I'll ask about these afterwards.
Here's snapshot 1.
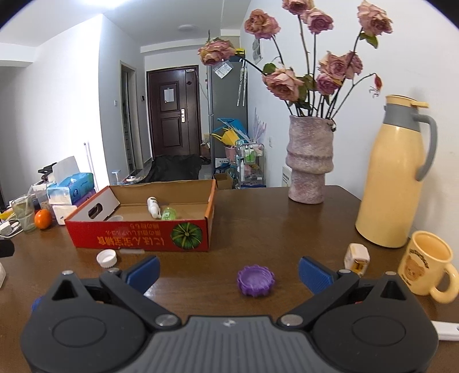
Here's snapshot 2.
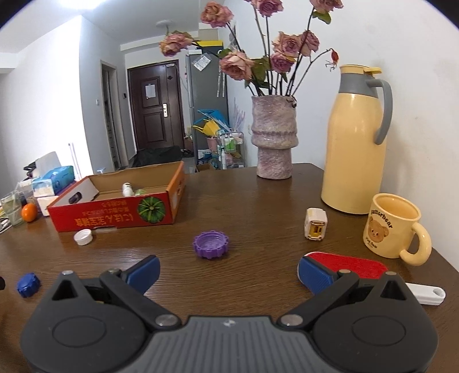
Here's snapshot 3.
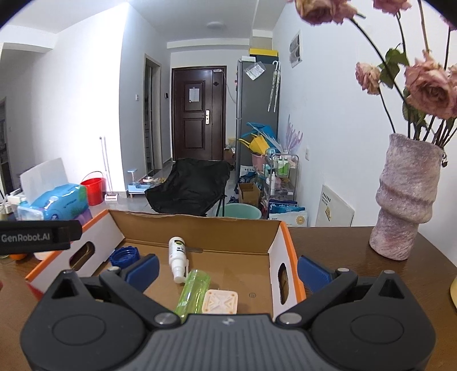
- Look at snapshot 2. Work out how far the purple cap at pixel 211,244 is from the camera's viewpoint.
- About 32.6 cm.
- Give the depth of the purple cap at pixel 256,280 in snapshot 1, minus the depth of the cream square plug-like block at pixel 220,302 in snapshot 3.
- 6.9 cm.
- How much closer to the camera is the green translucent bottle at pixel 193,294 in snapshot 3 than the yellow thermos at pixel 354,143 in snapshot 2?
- 10.4 cm.
